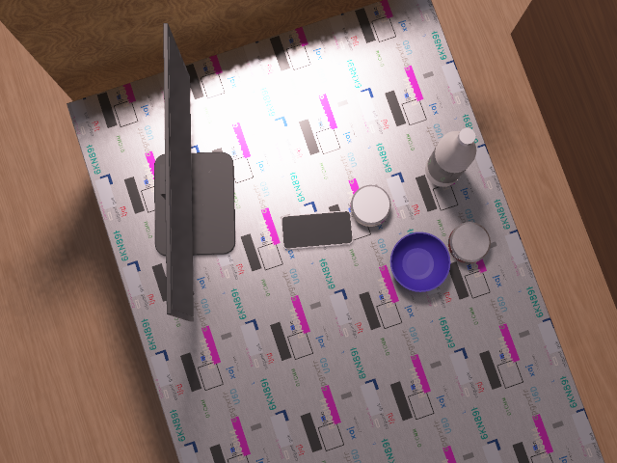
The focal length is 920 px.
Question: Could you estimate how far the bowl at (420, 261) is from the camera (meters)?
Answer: about 1.94 meters

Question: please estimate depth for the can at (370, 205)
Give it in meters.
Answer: about 1.93 meters

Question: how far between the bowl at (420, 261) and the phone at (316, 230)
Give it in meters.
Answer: about 0.23 meters

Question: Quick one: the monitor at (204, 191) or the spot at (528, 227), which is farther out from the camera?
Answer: the spot at (528, 227)

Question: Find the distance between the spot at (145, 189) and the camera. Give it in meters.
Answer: about 1.97 meters

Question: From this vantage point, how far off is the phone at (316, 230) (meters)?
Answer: about 1.95 meters

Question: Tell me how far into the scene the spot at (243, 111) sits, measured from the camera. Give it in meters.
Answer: about 1.99 meters

